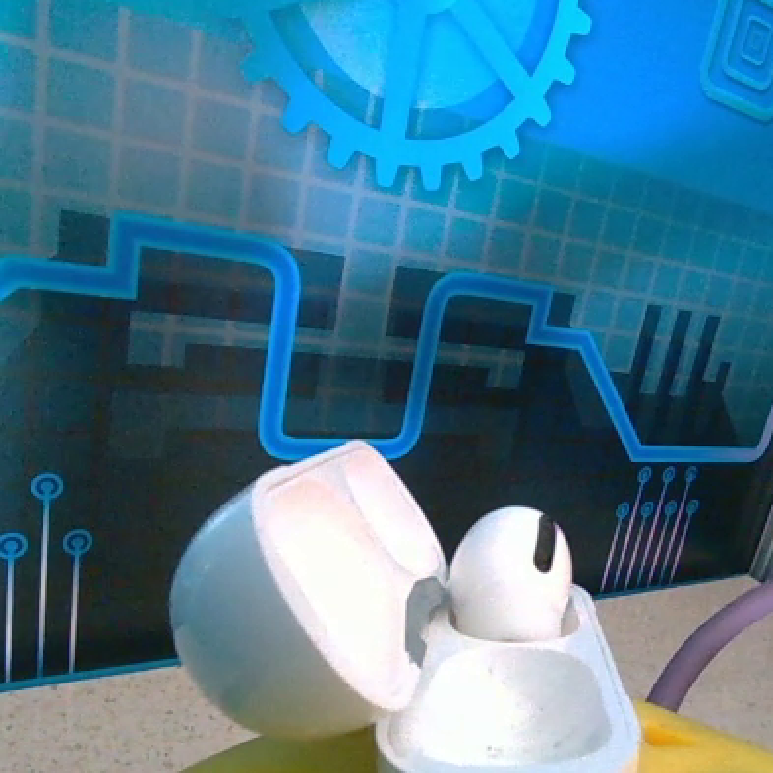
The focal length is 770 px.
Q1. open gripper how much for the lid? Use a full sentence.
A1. The lid has a width of 21 mm.

